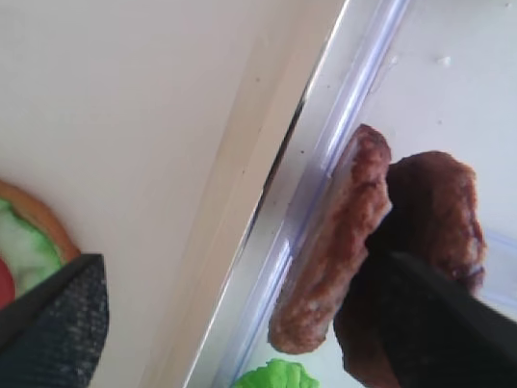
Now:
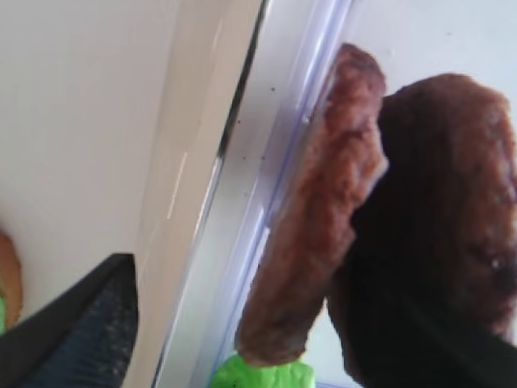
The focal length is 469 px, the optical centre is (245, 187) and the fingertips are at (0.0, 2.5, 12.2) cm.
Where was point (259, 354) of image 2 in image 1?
[293, 337]
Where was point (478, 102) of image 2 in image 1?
[453, 171]
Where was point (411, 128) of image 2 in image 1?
[407, 185]
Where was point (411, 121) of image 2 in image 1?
[408, 181]
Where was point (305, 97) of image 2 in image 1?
[329, 159]
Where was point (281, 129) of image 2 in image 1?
[307, 182]
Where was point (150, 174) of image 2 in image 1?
[201, 208]
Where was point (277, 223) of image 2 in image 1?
[312, 242]
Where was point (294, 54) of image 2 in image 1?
[321, 127]
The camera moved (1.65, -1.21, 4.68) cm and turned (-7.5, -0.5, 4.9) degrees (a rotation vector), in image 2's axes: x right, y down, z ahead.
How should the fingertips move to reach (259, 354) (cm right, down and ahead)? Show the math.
Same point in image 1: (293, 337)
Lens distortion: small
With the camera's turn undone = (293, 337) rotated by (7.5, 0.5, -4.9) degrees = (305, 267)
Disparity in y = 267 - 354 = -87 px
Pixels from centre = 267 - 187 = 80 px
Depth = (focal length · move down - pixels from centre · move ahead) / disparity = (469 · (-1.21) - 80 · 4.68) / (-87) = (-567.49 - 374.4) / (-87) = -941.89 / (-87) = 10.8 cm
Right of the camera = (x - centre x) · depth / focal length = (259 - 245) · 10.8 / 469 = 0.3 cm
Down from the camera = (y - centre y) · depth / focal length = (354 - 187) · 10.8 / 469 = 3.8 cm
From the fingertips = (right, down, depth) - fingertips = (0.3, 3.8, 10.8) - (0.0, 2.5, 12.2) = (0.3, 1.3, -1.4) cm
Would closing now pinch that exact spot? yes
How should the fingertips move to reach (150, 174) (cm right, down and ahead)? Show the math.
Same point in image 1: (201, 208)
Lens distortion: small
With the camera's turn undone = (201, 208) rotated by (7.5, 0.5, -4.9) degrees = (204, 150)
Disparity in x = 204 - 150 = 54 px
Pixels from centre = 204 - 245 = -41 px
Depth = (focal length · move right - pixels from centre · move ahead) / disparity = (469 · 1.65 - (-41) · 4.68) / 54 = (773.85 - (-191.88)) / 54 = 965.73 / 54 = 17.9 cm
Right of the camera = (x - centre x) · depth / focal length = (150 - 245) · 17.9 / 469 = -3.6 cm
Down from the camera = (y - centre y) · depth / focal length = (174 - 187) · 17.9 / 469 = -0.5 cm
From the fingertips = (right, down, depth) - fingertips = (-3.6, -0.5, 17.9) - (0.0, 2.5, 12.2) = (-3.6, -3.0, 5.7) cm
Would closing now pinch that exact spot? no
